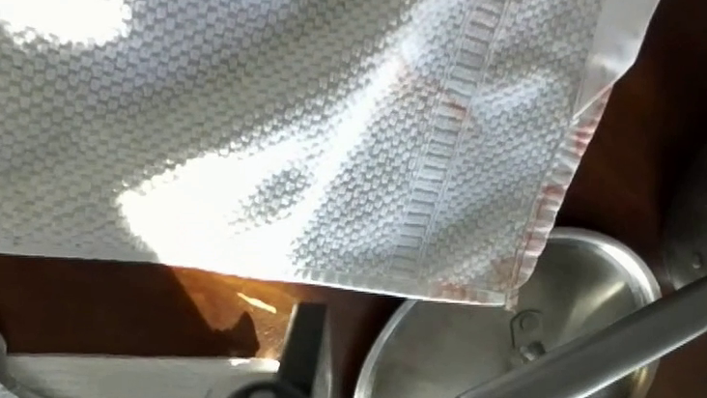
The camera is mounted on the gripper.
Question: What depth does the camera see point (456, 2) at?
Answer: About 28.6 centimeters

Question: What depth does the camera see point (575, 300) at?
Answer: About 37.5 centimeters

Question: What depth does the camera see the pot lid at (432, 358) at?
Answer: About 36.3 centimeters

Question: What depth does the camera see point (539, 66) at?
Answer: About 30.6 centimeters

Question: What depth does the camera see point (656, 225) at?
Answer: About 37.9 centimeters

Question: What depth does the camera see point (536, 104) at?
Answer: About 31.3 centimeters

Question: Report the depth value at point (421, 341).
Answer: About 35.5 centimeters

